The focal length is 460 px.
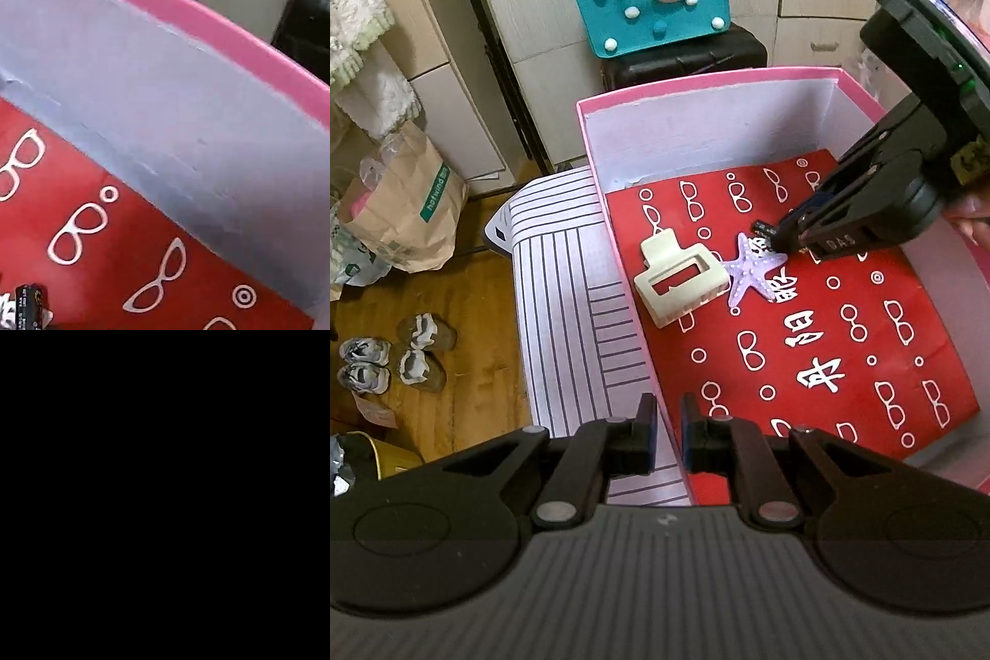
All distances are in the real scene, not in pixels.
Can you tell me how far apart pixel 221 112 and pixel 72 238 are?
0.078 meters

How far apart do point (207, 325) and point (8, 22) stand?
14.3 cm

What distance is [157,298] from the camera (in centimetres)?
17.8

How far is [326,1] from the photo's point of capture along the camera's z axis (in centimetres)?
59.9

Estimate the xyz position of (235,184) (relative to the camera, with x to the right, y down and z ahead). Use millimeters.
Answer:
(26, 6, 168)

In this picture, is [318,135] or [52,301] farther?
[52,301]

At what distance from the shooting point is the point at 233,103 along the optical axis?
145mm

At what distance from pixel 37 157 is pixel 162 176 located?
5.3 centimetres

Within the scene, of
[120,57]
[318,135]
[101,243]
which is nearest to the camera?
[318,135]

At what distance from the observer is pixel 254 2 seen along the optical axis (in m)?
0.914

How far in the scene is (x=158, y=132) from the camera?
0.174 meters

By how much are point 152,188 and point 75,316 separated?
61 millimetres

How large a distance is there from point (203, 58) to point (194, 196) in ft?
0.207

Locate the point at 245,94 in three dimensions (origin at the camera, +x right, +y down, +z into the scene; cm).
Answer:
(2.5, -2.2, 14.0)

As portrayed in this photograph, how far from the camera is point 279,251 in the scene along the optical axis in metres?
0.175

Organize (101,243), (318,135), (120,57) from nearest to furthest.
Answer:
1. (318,135)
2. (120,57)
3. (101,243)

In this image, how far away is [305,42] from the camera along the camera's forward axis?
645mm

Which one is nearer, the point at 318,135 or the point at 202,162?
the point at 318,135

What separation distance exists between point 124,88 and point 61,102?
0.039m

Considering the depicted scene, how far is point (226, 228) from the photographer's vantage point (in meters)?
0.186

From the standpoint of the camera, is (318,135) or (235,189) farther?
(235,189)

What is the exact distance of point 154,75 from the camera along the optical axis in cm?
15.6

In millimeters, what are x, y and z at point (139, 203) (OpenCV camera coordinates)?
(-10, 15, 192)
